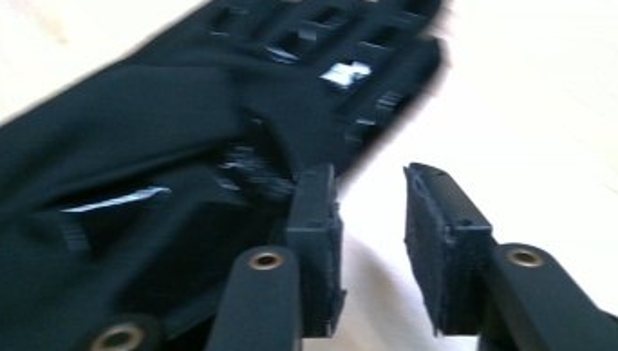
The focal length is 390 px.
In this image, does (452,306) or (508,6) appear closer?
(452,306)

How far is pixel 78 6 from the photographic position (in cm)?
18.0

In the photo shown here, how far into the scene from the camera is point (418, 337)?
114 millimetres

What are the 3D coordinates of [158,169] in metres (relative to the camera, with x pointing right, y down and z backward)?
(-0.047, -0.002, -0.127)

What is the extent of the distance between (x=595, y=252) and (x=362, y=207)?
3.07 inches

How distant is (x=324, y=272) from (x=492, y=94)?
118mm

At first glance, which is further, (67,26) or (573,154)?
(67,26)

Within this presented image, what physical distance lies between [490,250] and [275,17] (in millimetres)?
124

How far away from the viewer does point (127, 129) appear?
0.130 meters

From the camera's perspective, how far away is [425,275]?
0.083 meters

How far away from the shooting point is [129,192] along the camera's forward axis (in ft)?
0.410

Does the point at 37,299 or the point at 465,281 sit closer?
the point at 465,281

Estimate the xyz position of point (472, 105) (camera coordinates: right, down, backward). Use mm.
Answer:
(65, -28, -151)

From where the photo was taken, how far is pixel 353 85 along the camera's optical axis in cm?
14.3

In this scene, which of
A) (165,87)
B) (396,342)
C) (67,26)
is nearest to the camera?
(396,342)

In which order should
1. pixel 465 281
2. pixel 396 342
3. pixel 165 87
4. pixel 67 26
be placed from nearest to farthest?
pixel 465 281, pixel 396 342, pixel 165 87, pixel 67 26

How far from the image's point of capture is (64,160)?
0.413 ft

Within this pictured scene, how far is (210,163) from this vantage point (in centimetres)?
13.0

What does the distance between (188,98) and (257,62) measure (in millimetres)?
28

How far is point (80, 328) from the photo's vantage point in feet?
0.312

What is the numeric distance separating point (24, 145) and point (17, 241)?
0.029 meters

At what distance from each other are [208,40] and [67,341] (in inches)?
4.21

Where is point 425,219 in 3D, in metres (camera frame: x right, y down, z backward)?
(0.024, 0.009, -0.081)
